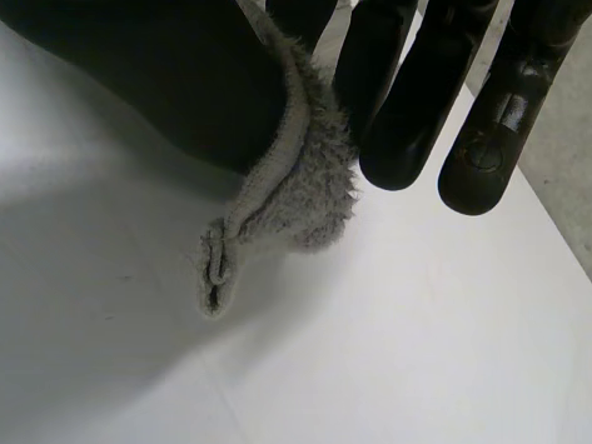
**Question:** Could you estimate how far the spot at column 20, row 149 is from the camera? Give it in centimeters. Just the number.
**Answer:** 16.3

**Question:** Check which of the spot at column 424, row 222 and the spot at column 60, row 250 is farther from the camera.
**Answer:** spot at column 424, row 222

**Question:** Tell me the distance between the spot at column 432, row 300 and the spot at column 60, row 250. Give it in centimeters. Just the number.
**Answer:** 21.2

**Question:** How far off is the spot at column 348, row 383 from whoever took this picture? Give it in centimeters. Just the number.
**Answer:** 21.7

**Question:** Now determine: the spot at column 40, row 419 or the spot at column 587, row 198, which is farther from the camera?
**Answer:** spot at column 587, row 198

**Question:** Tell me how far it is between the spot at column 587, row 198 and the spot at column 424, row 222. Give it in centimeters. Just the number.
**Answer:** 35.8

